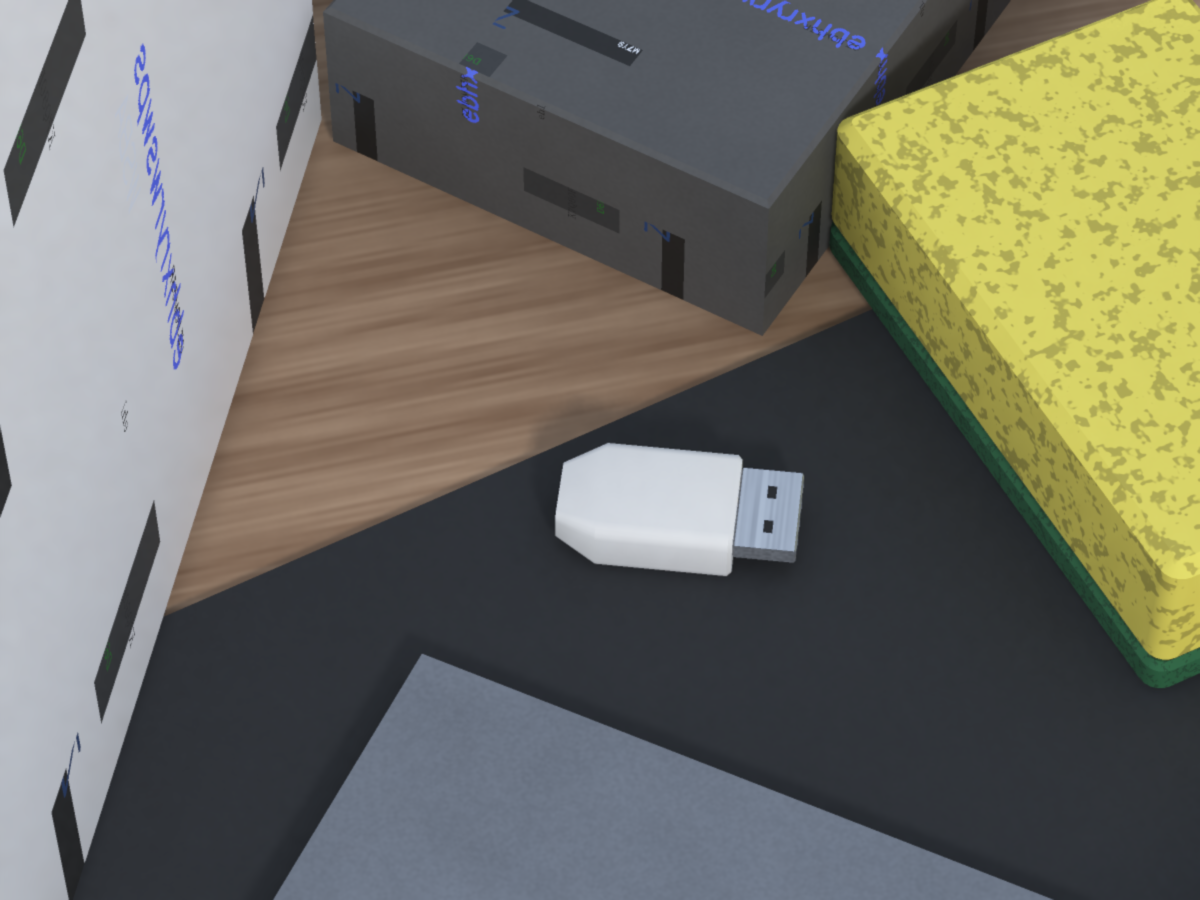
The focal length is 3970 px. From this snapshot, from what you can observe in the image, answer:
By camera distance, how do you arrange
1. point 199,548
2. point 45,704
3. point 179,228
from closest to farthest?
point 45,704, point 179,228, point 199,548

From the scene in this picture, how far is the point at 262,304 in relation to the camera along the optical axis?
23.51 inches

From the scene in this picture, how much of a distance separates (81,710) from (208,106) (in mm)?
85

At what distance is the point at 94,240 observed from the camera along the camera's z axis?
19.35 inches

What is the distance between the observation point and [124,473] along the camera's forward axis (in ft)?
1.73

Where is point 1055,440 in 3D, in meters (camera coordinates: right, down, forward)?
(0.063, -0.001, 0.551)

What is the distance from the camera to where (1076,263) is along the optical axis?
565 mm

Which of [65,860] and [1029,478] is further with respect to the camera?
[1029,478]

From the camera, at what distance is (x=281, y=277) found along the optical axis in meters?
0.60

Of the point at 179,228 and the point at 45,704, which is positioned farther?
the point at 179,228

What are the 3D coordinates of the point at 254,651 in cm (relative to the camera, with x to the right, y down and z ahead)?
(-4.9, 2.8, 55.9)

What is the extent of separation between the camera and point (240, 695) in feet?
1.82

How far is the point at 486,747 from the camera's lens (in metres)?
0.54

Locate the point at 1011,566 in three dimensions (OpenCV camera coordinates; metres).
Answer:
(0.059, 0.017, 0.568)

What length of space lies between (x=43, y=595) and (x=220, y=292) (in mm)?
86

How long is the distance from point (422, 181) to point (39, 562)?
0.14m

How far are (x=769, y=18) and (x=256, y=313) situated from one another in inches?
3.48

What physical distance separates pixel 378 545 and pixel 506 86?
71mm

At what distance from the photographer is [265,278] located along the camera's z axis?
1.957 feet

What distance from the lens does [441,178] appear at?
610 millimetres

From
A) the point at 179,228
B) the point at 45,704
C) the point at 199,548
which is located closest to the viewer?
the point at 45,704

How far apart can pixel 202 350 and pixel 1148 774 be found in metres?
0.14
